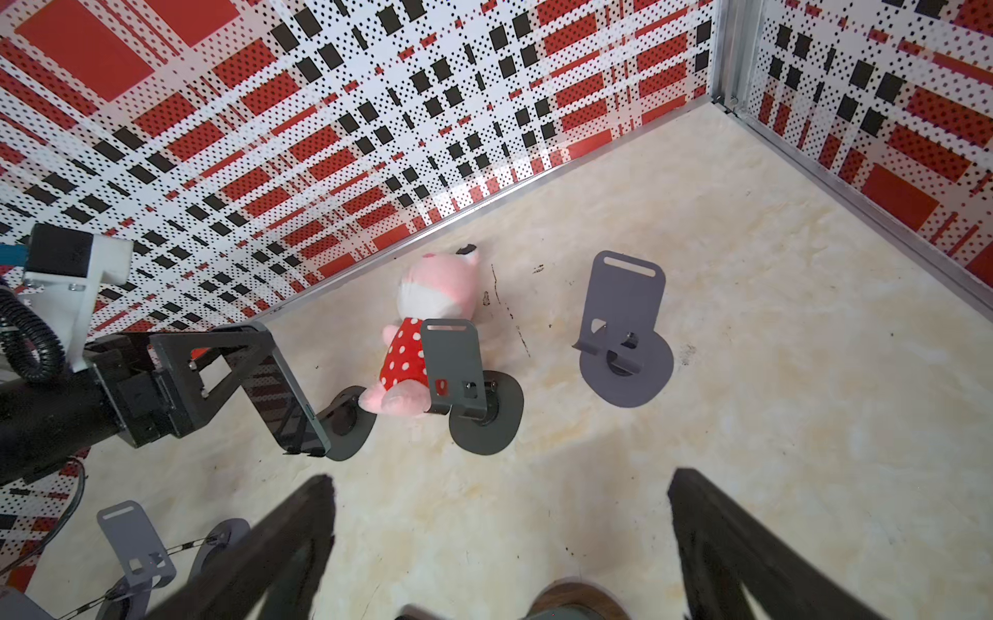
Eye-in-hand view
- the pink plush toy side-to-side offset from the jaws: 6.3cm to the left
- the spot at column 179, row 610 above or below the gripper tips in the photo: below
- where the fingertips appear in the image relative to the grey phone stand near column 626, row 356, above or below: below
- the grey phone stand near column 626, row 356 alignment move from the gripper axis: 10.3cm to the right, then 7.6cm down
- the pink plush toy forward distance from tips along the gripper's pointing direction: 27.5cm
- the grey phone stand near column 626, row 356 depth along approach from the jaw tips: 17.1cm
